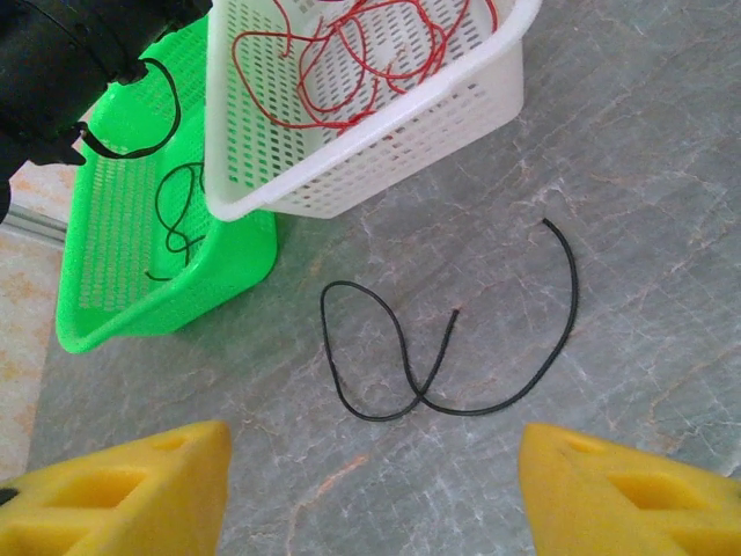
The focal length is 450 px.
The white basket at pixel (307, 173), left or right of the fingertips, and how much?
A. left: 44 mm
B. right: 44 mm
Answer: A. left: 44 mm
With 90 mm more along my pointing direction, would I still be short of the white basket?
A. No
B. Yes
Answer: B. Yes
